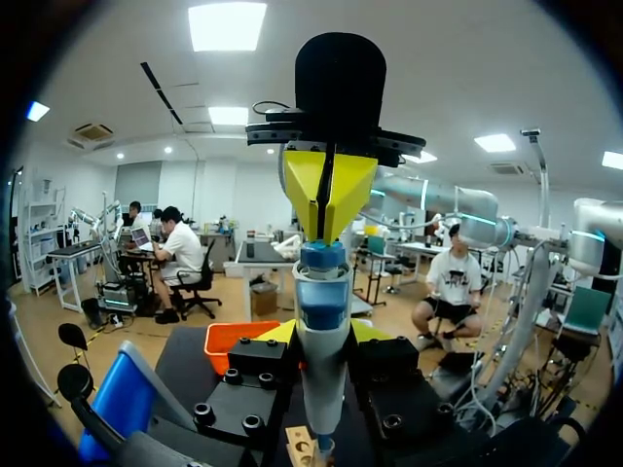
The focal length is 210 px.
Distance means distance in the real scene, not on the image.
Question: How far does the spot at pixel (397,109) sit from the spot at pixel (414,169)? Answer in a sentence.
Answer: The actual distance between the spot at pixel (414,169) and the spot at pixel (397,109) is close to 3.14m.

Question: Judging from the image, how far is the spot at pixel (239,128) from the spot at pixel (229,316)? Answer in a sentence.
Answer: As the crow flies, the spot at pixel (239,128) to the spot at pixel (229,316) is 3.00m.

Question: Need to know how much deeper the spot at pixel (414,169) is than the spot at pixel (243,84). Answer in a sentence.
Answer: Along the optical axis, the spot at pixel (414,169) is offset behind the spot at pixel (243,84) by 3.28m.

